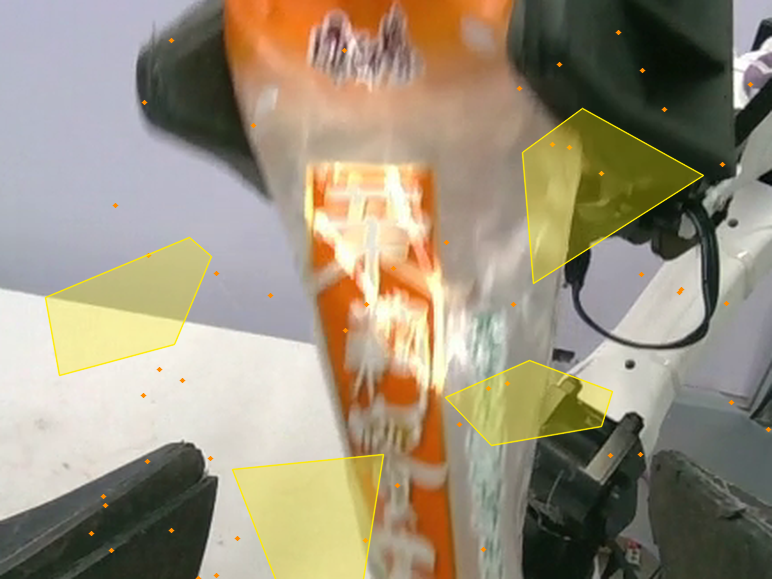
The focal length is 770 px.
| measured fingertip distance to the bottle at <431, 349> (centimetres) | 3.7 |
